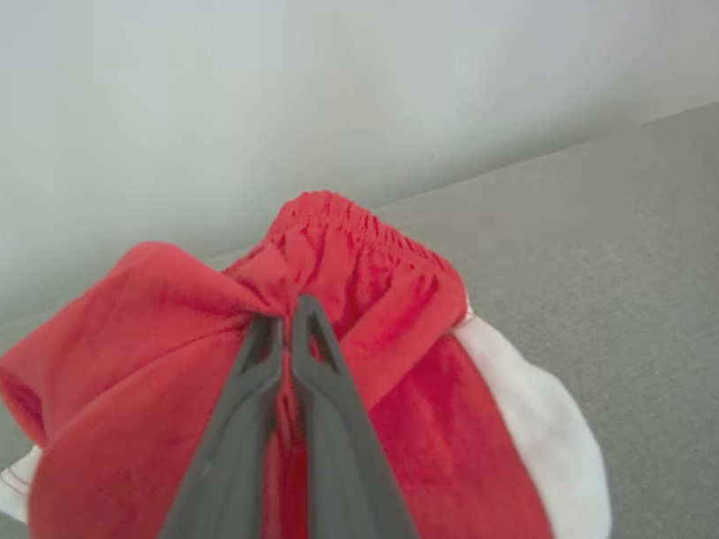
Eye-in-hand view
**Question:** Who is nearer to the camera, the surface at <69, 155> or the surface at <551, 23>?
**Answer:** The surface at <69, 155> is the nearer one.

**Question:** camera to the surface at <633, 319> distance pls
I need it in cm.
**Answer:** 31.9 centimeters.

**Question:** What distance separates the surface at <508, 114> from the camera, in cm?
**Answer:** Maybe 48.6 centimeters.

